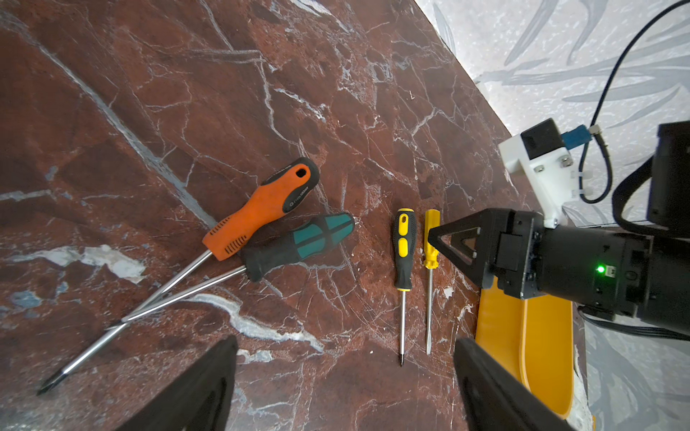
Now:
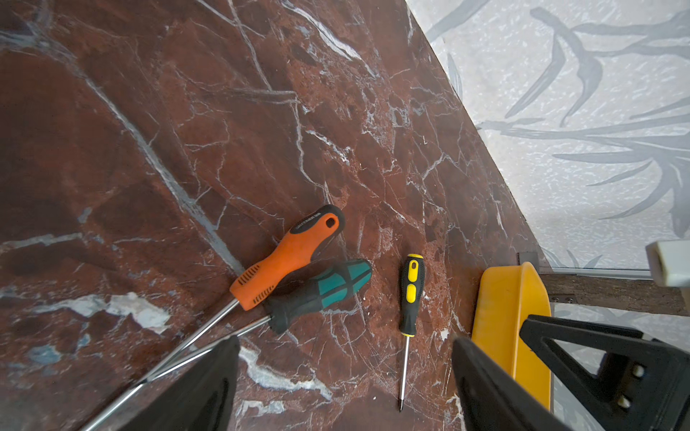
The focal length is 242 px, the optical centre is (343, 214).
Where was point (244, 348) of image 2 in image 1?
[224, 299]
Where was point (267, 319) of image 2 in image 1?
[243, 269]
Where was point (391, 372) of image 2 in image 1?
[389, 327]
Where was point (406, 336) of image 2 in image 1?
[402, 291]
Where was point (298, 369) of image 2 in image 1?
[285, 321]
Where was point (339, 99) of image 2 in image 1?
[309, 56]
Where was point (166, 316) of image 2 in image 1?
[141, 267]
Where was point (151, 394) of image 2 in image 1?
[133, 339]
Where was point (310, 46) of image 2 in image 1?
[272, 4]
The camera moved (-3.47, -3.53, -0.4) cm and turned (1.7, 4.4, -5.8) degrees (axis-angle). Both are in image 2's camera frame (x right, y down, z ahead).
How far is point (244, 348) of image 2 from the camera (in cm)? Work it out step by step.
In image 1: (224, 299)
Lens distortion: small, but non-square pixels can throw off triangulation
Estimated depth ~ 17.1 cm
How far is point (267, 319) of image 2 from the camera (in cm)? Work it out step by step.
In image 1: (243, 269)
Lens distortion: small
Corrected for the turn = (243, 269) rotated by (-1.7, -4.4, 5.8) degrees = (214, 267)
Disparity in x = 214 - 267 = -53 px
Pixels from centre = 214 - 343 = -129 px
Depth = (focal length * move right - pixels from centre * move ahead) / disparity = (242 * (-3.47) - (-129) * (-0.4)) / (-53) = (-839.74 - 51.6) / (-53) = -891.34 / (-53) = 16.8 cm
